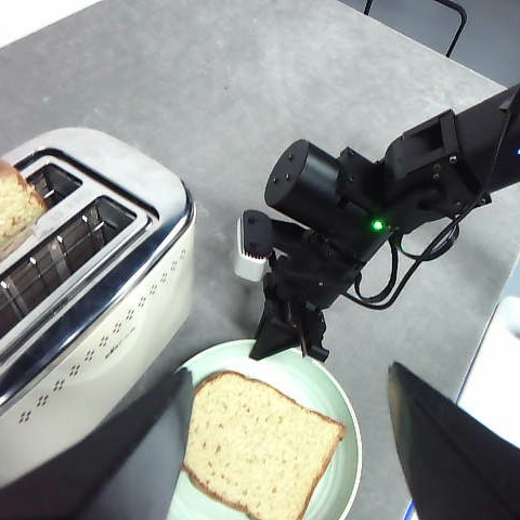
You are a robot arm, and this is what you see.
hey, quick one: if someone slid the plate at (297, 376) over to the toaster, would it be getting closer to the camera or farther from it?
Closer
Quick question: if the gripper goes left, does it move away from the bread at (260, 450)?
No
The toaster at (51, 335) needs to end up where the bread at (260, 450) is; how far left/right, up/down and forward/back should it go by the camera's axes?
Right by 12.6 cm, down by 12.0 cm, forward by 12.0 cm
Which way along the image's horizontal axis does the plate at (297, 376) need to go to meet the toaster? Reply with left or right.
Left
